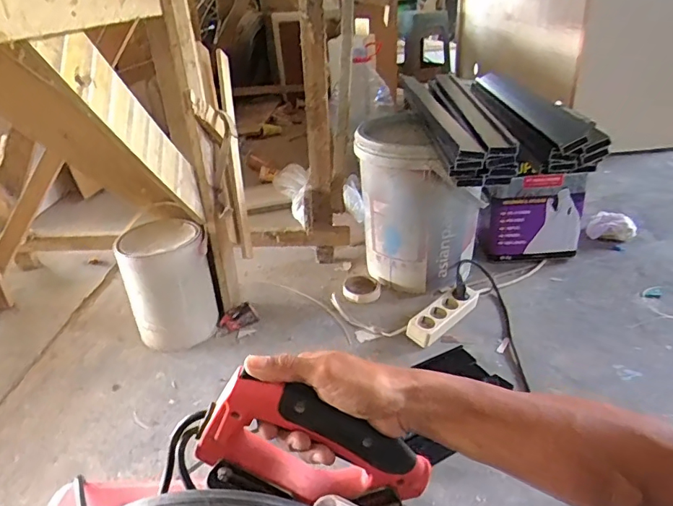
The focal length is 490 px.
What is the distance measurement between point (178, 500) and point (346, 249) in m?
1.012

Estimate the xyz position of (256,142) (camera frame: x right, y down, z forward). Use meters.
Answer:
(-0.391, -0.543, 2.395)

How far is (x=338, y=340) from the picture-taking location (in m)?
1.041

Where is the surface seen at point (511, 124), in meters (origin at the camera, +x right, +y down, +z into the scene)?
(0.365, -0.267, 1.019)

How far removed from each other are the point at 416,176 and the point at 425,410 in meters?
0.685

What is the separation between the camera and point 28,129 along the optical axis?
982 mm

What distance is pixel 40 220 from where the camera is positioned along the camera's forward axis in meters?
1.715

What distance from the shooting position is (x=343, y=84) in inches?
53.51

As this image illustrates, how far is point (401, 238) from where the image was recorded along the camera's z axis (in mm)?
1095

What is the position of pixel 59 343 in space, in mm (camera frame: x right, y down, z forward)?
(-605, 198, 1067)

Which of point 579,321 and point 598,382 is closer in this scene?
point 598,382

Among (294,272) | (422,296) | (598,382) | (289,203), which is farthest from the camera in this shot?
(289,203)

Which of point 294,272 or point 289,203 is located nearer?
point 294,272

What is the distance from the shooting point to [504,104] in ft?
3.541

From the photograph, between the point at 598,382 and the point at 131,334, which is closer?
the point at 598,382

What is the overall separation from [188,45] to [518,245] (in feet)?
2.842

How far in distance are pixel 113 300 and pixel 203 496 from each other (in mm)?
978

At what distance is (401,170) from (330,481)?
0.690 meters

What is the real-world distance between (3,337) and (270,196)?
35.37 inches

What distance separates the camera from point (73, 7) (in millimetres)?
565

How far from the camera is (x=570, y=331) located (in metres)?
1.005

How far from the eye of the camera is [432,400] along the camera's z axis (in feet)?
1.276

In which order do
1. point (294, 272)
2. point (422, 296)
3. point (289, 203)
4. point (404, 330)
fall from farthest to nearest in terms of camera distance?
point (289, 203) > point (294, 272) > point (422, 296) > point (404, 330)
